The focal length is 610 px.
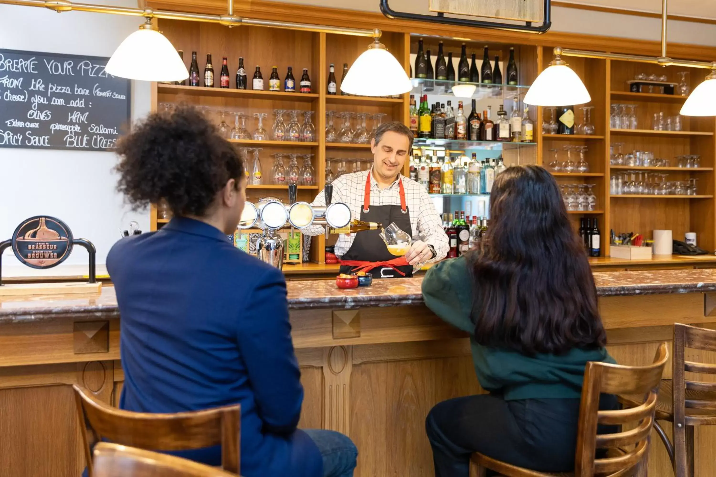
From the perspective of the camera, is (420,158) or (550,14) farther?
(420,158)

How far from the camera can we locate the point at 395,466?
2.06 meters

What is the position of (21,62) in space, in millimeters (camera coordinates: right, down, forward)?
(-2214, -1156, 4012)

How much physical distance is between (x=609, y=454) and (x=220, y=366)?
1.09m

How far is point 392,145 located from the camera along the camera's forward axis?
332 centimetres

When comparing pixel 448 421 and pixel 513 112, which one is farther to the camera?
pixel 513 112

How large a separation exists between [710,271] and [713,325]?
40cm

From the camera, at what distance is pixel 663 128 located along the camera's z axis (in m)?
5.16

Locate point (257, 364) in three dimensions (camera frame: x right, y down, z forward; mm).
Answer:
(-190, 237, 1149)

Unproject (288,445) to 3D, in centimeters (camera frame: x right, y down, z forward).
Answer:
(-14, 42, 125)

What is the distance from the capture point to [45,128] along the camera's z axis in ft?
13.3

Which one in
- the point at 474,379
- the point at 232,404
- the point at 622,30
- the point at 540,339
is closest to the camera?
the point at 232,404

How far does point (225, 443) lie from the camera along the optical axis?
1.02 m

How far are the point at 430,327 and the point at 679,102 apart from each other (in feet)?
14.6

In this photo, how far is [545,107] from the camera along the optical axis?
4.85m

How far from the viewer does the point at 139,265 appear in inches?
47.5

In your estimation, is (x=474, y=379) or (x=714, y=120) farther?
(x=714, y=120)

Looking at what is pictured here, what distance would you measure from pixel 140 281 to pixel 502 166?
12.8 ft

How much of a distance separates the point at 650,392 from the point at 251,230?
2.42 meters

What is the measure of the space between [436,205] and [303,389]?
3371 mm

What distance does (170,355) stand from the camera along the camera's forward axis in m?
1.14

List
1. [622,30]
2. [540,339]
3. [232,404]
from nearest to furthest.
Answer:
1. [232,404]
2. [540,339]
3. [622,30]

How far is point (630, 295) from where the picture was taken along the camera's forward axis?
215 centimetres
